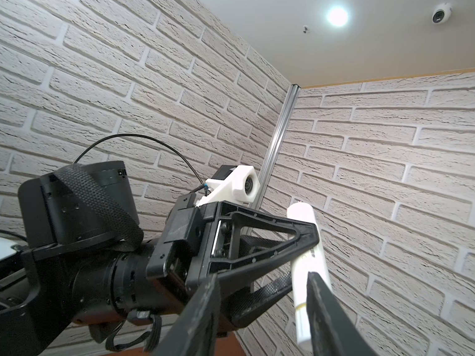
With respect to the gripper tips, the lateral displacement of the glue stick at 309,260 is 3.0 cm right.
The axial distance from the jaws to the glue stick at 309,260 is 3.8 cm.
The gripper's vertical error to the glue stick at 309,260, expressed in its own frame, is 2.9 cm down.
